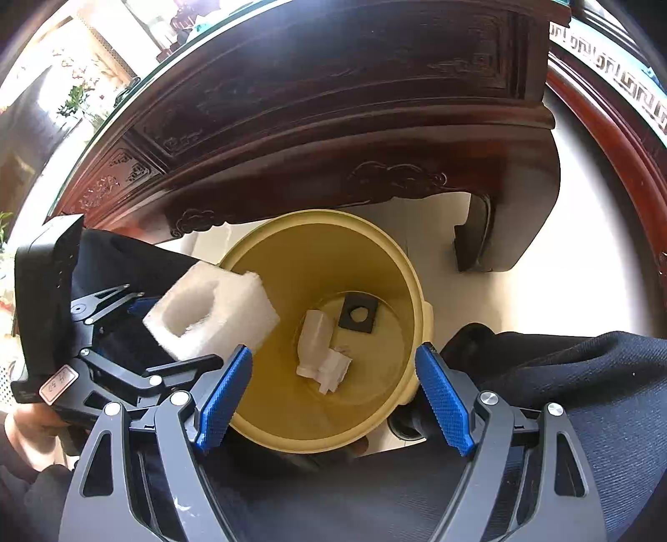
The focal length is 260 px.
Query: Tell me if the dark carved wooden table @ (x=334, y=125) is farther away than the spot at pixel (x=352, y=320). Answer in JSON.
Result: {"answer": false}
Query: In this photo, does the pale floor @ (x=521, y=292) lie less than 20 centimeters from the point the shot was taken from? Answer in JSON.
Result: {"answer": false}
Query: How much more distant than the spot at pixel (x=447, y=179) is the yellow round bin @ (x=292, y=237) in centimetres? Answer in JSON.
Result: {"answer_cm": 9.9}
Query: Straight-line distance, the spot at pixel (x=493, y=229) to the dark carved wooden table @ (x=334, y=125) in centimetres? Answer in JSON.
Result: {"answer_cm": 25.2}
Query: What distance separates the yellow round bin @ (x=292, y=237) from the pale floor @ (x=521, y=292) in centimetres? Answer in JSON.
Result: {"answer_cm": 45.0}
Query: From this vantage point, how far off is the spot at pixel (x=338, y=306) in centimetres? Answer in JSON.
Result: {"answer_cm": 52.4}
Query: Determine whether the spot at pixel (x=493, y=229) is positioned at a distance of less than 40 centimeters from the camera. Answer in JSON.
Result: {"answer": true}
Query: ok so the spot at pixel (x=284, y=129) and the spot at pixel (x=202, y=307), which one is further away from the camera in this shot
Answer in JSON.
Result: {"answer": "spot at pixel (x=284, y=129)"}
